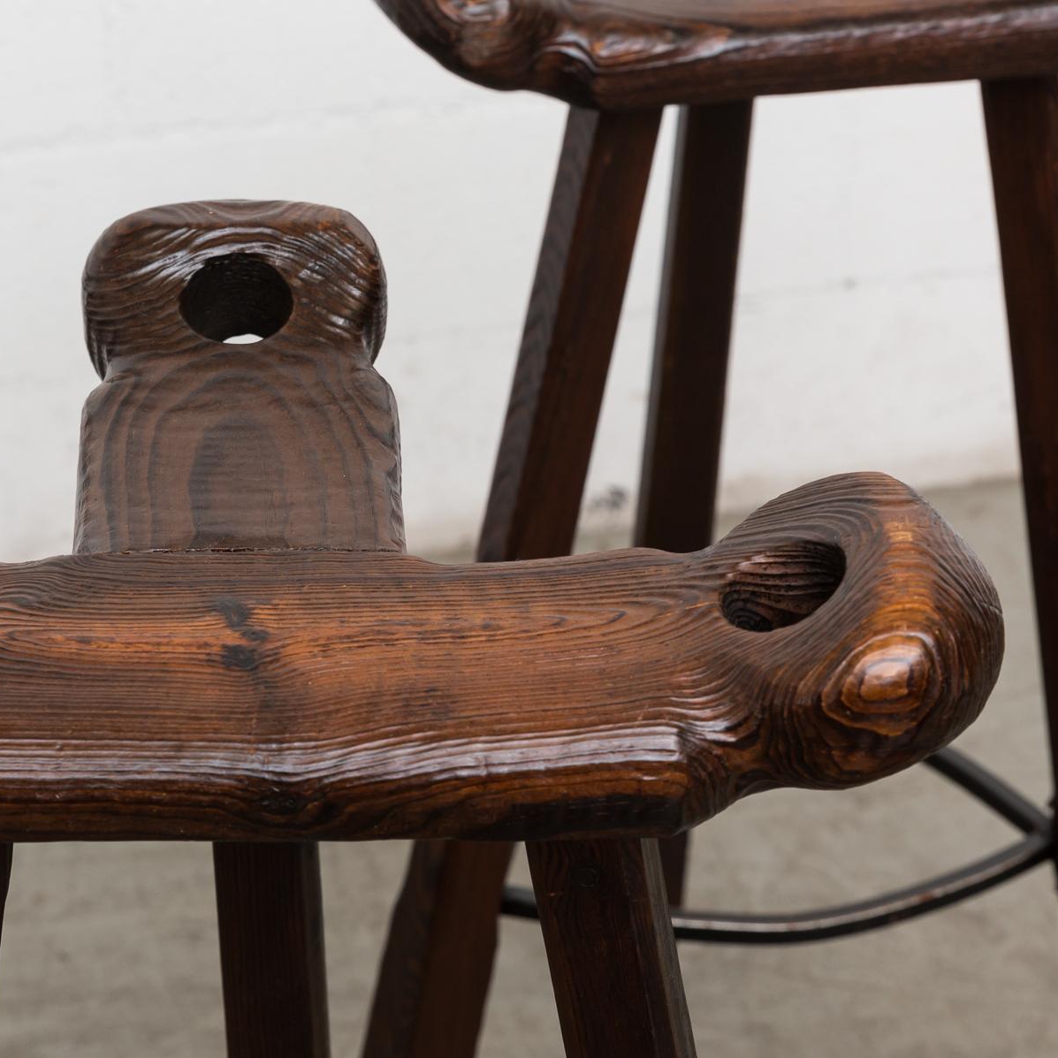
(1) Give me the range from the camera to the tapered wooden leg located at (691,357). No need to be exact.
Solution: 1.5 m.
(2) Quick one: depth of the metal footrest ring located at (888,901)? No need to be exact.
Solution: 1.5 m.
